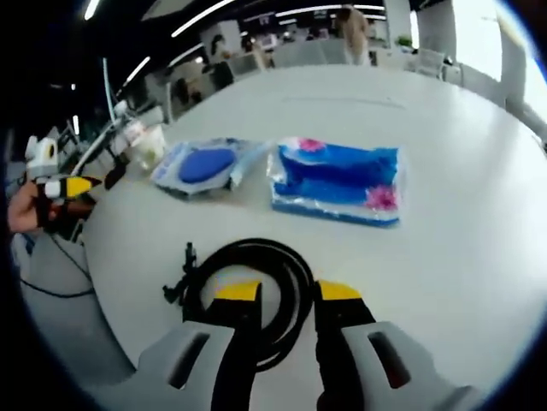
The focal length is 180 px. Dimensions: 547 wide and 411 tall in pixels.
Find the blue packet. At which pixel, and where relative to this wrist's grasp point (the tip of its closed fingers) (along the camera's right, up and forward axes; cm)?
(338, 180), offset (4.4, 7.6, 4.5)

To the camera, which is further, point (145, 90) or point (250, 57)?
point (145, 90)

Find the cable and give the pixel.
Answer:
(248, 278)

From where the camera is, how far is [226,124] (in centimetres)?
36.7

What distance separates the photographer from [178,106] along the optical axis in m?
3.421

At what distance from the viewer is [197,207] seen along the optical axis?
0.678ft

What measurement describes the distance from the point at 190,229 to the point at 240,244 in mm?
72

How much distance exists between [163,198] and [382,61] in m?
3.085

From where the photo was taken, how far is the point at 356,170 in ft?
0.529

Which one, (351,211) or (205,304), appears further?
(351,211)

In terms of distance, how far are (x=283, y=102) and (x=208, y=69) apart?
12.459 feet

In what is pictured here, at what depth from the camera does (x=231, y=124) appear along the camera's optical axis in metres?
0.358

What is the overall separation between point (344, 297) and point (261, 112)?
0.381 metres

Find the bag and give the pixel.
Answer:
(205, 167)

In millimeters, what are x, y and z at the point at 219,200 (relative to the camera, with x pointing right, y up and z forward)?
(-73, 0, 206)

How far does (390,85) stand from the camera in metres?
0.389

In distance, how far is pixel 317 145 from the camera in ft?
0.727

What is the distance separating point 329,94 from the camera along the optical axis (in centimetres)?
37.1

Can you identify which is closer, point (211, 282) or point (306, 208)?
point (211, 282)

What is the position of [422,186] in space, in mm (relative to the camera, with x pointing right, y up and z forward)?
(153, 16, 153)
